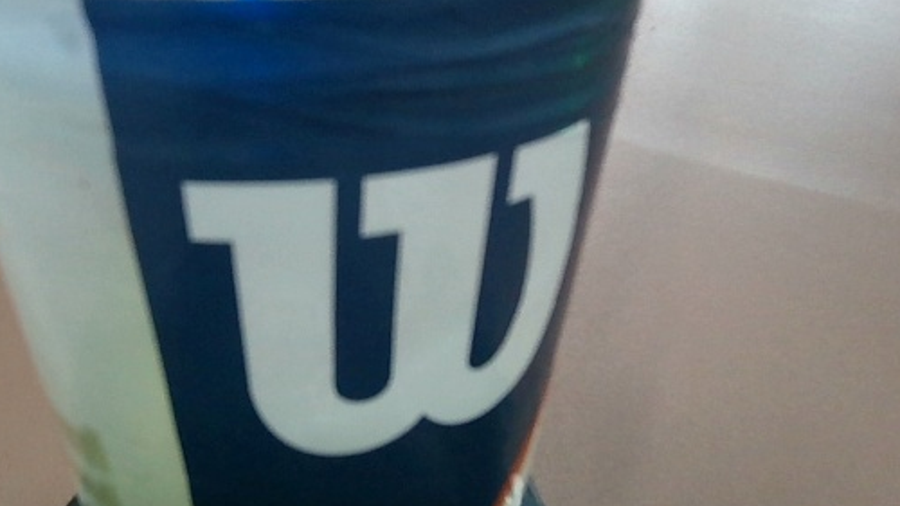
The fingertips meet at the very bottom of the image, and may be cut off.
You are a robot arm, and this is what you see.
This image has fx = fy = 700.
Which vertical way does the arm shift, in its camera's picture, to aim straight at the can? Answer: The answer is up.
